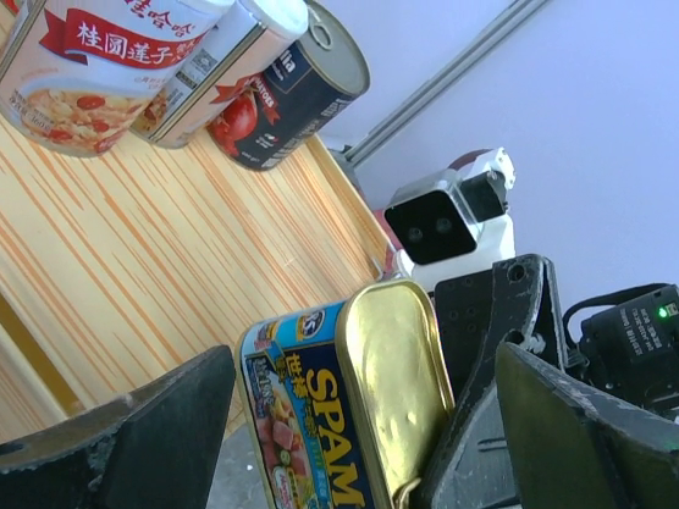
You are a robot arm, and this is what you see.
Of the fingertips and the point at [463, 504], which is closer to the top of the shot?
the fingertips
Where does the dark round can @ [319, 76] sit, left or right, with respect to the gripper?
left
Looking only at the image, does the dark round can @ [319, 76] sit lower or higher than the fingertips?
higher
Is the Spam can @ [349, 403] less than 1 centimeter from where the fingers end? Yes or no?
no
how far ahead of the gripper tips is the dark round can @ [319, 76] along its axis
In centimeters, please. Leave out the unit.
22
